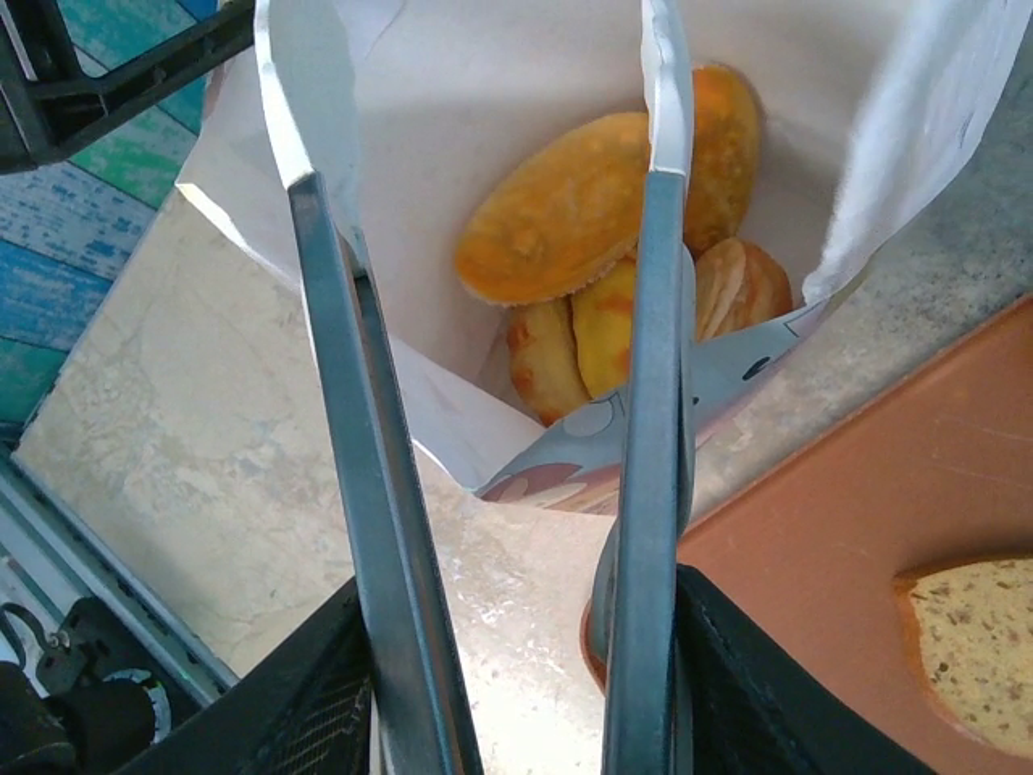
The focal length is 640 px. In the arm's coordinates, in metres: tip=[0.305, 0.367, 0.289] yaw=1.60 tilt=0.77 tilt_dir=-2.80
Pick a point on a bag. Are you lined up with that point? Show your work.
Bag: at (486, 83)
Going straight down, the gripper lands at: (526, 599)
Error right in the picture ≈ -0.050 m
Error up in the picture ≈ 0.189 m
Picture right, in the arm's axes = (cos(yaw), sin(yaw)) = (cos(1.60), sin(1.60)) = (-0.029, 1.000)
Picture up, in the arm's axes = (-sin(yaw), cos(yaw)) = (-1.000, -0.029)
Move = error right × picture right + error up × picture up = -0.050 × (-0.029, 1.000) + 0.189 × (-1.000, -0.029) = (-0.188, -0.055) m
Goal = tip + move = (0.305, 0.367) + (-0.188, -0.055) = (0.117, 0.312) m
Distance to move = √((-0.188)² + (-0.055)²) = 0.196 m
Lined up (within 0.02 m)? 0.196 ≥ 0.02, so no
